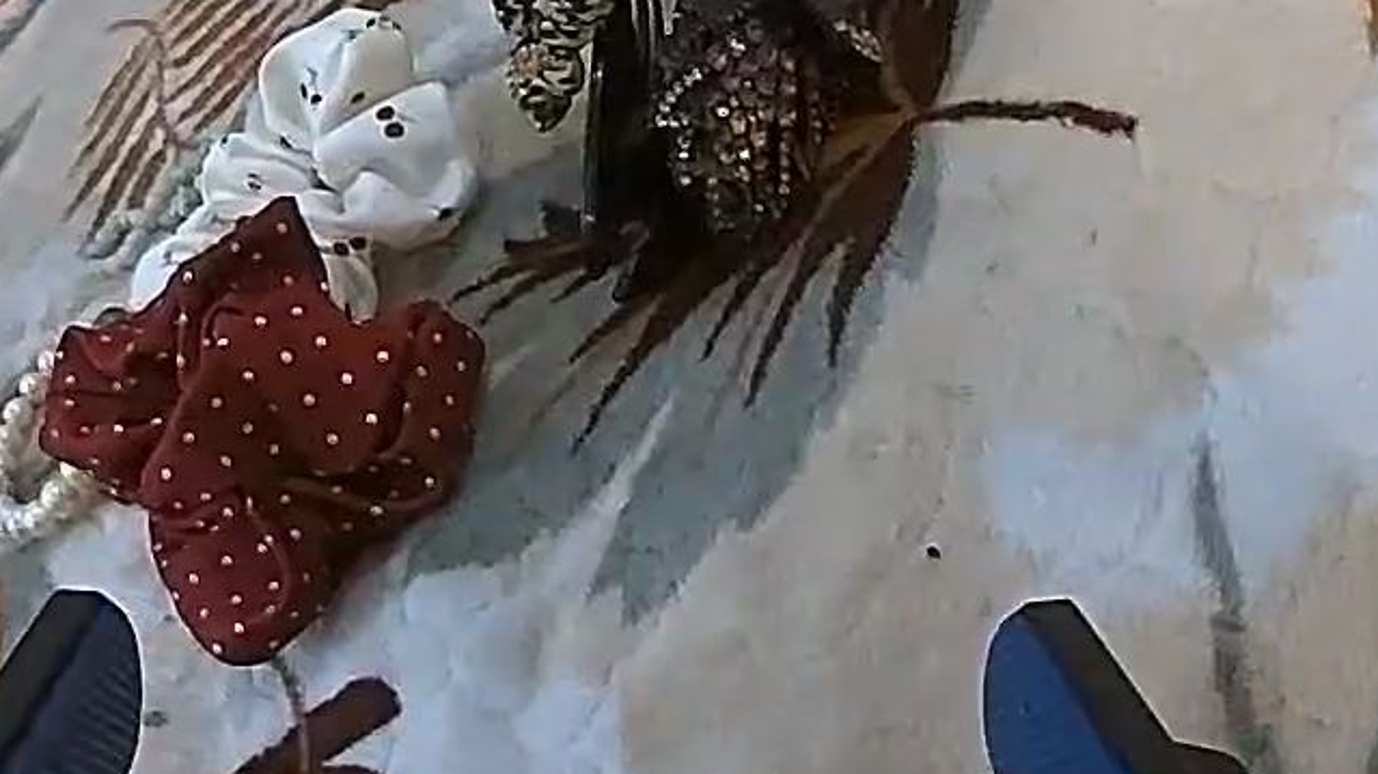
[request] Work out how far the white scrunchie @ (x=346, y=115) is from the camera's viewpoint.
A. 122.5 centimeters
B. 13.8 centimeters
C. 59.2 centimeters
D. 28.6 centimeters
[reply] D
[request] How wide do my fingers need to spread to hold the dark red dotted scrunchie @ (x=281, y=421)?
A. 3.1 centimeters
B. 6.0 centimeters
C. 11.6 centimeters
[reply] B
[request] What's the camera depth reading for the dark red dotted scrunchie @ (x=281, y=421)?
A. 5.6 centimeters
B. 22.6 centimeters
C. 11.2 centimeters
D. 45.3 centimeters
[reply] B
